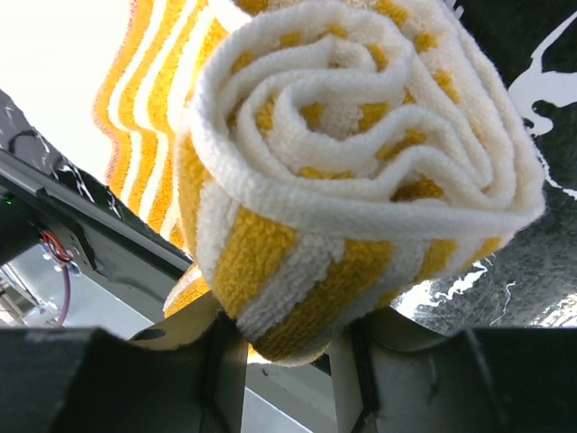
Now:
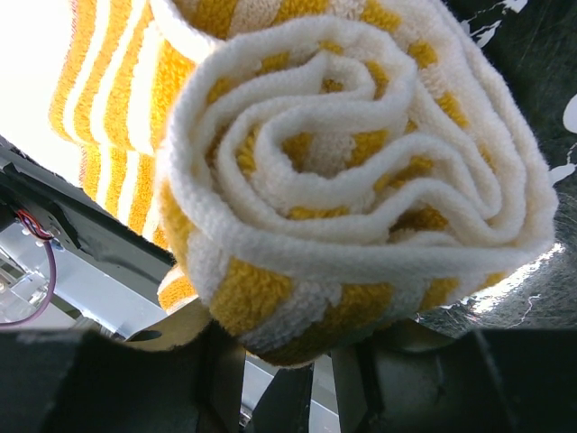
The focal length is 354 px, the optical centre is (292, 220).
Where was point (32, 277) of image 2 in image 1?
[45, 307]
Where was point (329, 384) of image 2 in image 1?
[329, 412]
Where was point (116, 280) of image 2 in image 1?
[126, 303]
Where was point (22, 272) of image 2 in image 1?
[35, 305]
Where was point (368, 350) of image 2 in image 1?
on the gripper
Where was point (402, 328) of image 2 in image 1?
on the gripper
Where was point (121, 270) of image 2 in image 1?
[131, 291]
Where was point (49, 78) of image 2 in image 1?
[91, 89]
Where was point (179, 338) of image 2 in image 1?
on the gripper
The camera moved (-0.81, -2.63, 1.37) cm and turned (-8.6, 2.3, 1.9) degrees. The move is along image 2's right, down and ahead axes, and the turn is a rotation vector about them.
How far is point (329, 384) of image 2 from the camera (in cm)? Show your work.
In image 1: (329, 412)
Lens distortion: small
With the camera's turn undone = (329, 412) rotated by (8.6, -2.3, -1.9) degrees = (318, 346)
Disparity in y = 346 - 384 = -38 px
Pixels from centre = 346 - 220 = 126 px
Depth = (focal length * move down - pixels from centre * move ahead) / disparity = (354 * (-2.63) - 126 * 1.37) / (-38) = (-931.02 - 172.62) / (-38) = -1103.64 / (-38) = 29.0 cm
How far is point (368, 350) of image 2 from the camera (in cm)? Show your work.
In image 1: it moves with the camera, so can't triangulate
Estimated depth ≈ 6.8 cm
